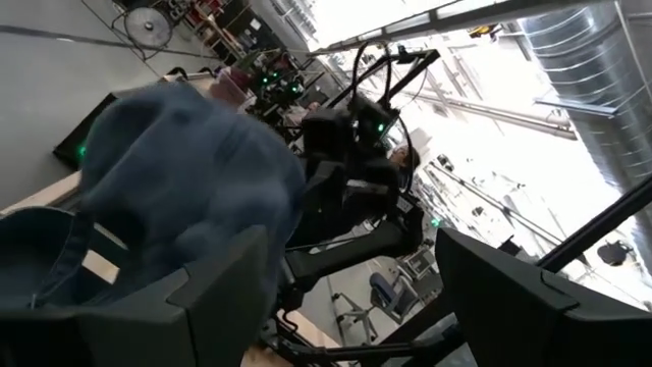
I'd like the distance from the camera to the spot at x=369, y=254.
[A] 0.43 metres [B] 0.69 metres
B

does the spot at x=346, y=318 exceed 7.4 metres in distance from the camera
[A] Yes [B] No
B

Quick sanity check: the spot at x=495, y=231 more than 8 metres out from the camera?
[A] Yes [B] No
B

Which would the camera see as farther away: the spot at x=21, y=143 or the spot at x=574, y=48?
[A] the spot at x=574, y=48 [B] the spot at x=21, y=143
A

